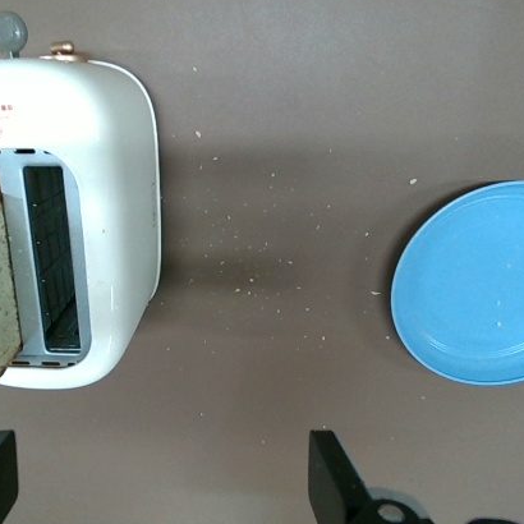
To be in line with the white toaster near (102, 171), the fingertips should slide 4.6 cm left.
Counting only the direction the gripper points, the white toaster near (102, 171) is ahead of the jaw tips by 14.5 cm.
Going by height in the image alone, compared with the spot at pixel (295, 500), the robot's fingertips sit higher.
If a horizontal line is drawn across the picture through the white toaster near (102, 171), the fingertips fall below it.
